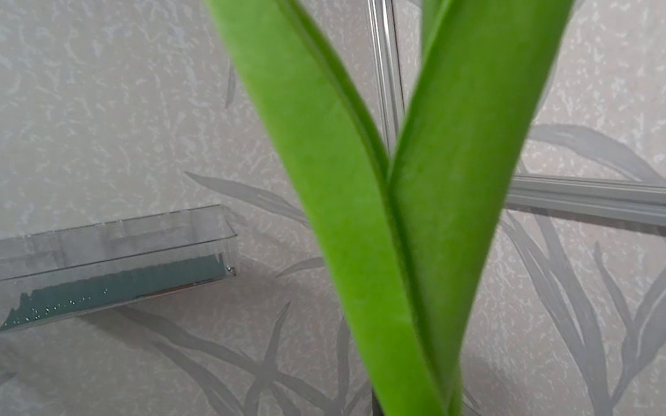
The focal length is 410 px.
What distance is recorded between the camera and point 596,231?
40.8cm

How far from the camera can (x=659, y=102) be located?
1.071 ft

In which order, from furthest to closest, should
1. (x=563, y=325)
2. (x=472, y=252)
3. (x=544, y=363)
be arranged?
(x=544, y=363)
(x=563, y=325)
(x=472, y=252)

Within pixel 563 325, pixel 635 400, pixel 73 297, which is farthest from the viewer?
pixel 73 297

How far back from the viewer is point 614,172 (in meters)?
0.38

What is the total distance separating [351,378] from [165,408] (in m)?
0.30

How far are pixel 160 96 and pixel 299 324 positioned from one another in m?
0.39

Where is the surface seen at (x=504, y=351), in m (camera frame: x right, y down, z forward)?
(0.266, 0.209, 0.592)

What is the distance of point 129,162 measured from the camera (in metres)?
0.63

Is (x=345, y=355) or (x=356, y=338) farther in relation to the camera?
(x=345, y=355)

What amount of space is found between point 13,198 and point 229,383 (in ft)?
1.21

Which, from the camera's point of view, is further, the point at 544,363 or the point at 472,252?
the point at 544,363

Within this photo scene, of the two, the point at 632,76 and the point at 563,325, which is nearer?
the point at 632,76

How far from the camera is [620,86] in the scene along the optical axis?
0.36 m

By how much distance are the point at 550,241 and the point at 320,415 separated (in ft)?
1.70

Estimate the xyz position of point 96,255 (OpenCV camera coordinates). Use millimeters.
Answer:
(-300, 61, 618)

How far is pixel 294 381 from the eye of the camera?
2.433ft

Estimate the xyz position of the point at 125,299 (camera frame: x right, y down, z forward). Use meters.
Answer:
(-0.233, 0.102, 0.539)

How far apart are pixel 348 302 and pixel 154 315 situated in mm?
656

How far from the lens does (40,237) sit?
60.3cm

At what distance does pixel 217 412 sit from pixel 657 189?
0.69 metres

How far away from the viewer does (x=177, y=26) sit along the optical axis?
63.1 cm

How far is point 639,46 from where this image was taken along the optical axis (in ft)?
1.10
